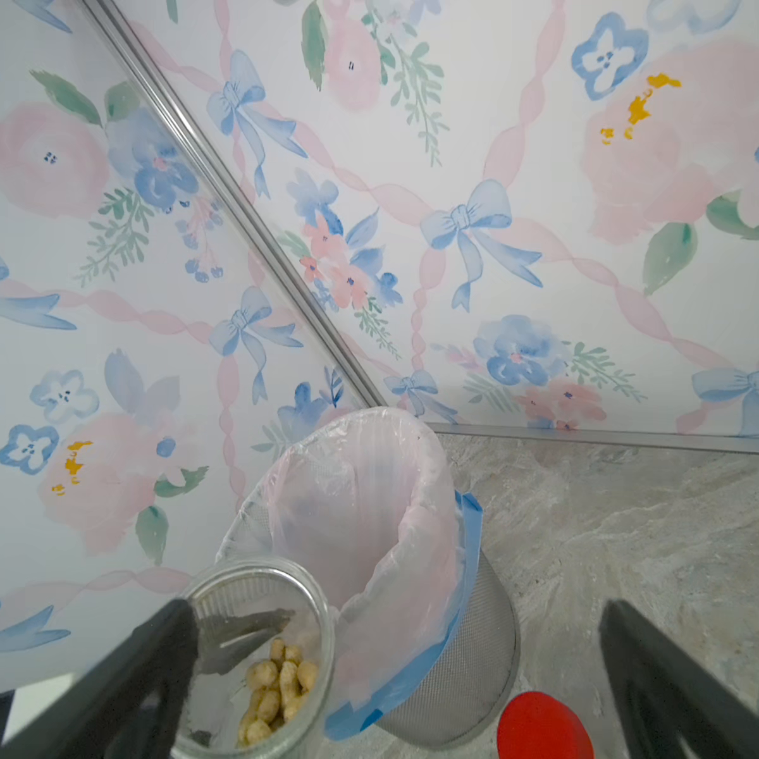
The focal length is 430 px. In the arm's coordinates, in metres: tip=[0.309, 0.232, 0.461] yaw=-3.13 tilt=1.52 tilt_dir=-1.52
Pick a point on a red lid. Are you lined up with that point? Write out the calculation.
Red lid: pixel (541, 731)
Going straight down, the gripper lands: below the picture
Offset right in the picture ≈ -0.056 m
Offset up in the picture ≈ 0.105 m
Picture right, in the arm's axes = (cos(yaw), sin(yaw)) = (cos(-3.13), sin(-3.13)) = (-1.000, -0.012)
Picture up, in the arm's axes = (-sin(yaw), cos(yaw)) = (0.012, -1.000)
Move = offset right · picture right + offset up · picture up = -0.056 · (-1.000, -0.012) + 0.105 · (0.012, -1.000) = (0.057, -0.104) m
Target = tip + move = (0.309, 0.232) + (0.057, -0.104) = (0.366, 0.128) m
Distance to move = √(0.057² + (-0.104)²) = 0.119 m
Lined up (within 0.02 m)? 0.119 ≥ 0.02, so no
